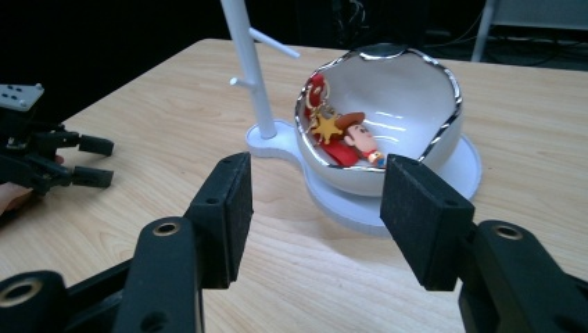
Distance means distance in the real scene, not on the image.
> How far off is the spot at pixel (158,113) from the spot at pixel (307,196)? Spell it out.
Thirteen inches.
> What's the z-distance of the cowboy-figure keychain at (340,136) from the camera? Spell it out.
Twelve inches.
> is the spot at pixel (39,262) further away than 30 inches from cam
Reply YES or NO.
NO.
> What depth would a depth sensor at the camera report for the spot at pixel (559,67)? Spell it out.
Fifty-seven inches.
> Assess if the spot at pixel (307,196) is at a larger distance from the camera than the spot at pixel (158,113). Reply YES or NO.
NO.
> Tell me how far into the scene the spot at pixel (377,14) sits, measured from the camera. Spell it out.
Seventy inches.
